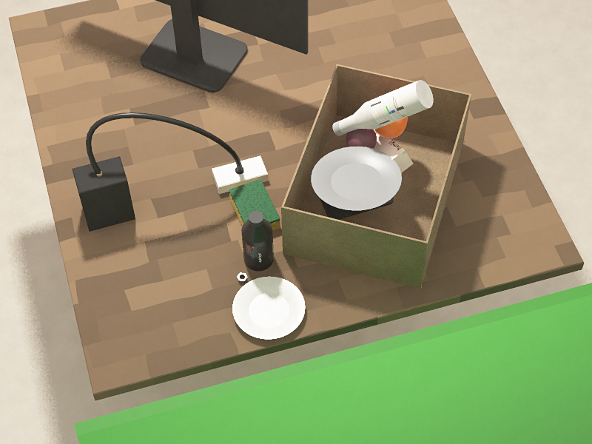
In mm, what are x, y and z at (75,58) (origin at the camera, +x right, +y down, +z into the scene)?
(-525, -391, 2835)

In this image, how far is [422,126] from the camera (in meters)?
2.665

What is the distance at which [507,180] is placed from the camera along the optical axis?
102.97 inches

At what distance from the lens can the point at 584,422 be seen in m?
2.272

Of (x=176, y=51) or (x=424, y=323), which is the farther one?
(x=424, y=323)

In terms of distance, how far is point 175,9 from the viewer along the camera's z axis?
267.7 centimetres

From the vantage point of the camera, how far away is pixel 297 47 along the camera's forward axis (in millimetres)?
2626

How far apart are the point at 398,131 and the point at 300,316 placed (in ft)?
1.484

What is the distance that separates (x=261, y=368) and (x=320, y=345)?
17.9cm

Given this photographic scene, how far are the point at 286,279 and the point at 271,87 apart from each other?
52.8 centimetres

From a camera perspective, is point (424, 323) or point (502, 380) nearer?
point (502, 380)

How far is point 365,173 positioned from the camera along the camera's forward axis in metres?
2.477

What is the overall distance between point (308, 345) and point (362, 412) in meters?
1.387

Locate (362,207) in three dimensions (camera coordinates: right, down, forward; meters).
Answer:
(0.134, -0.029, 2.399)

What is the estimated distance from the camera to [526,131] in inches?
147.41

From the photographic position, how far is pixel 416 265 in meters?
2.393

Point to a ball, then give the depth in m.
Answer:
(361, 138), 2.520 m

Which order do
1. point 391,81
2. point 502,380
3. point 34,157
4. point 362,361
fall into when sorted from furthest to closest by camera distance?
point 34,157, point 391,81, point 502,380, point 362,361
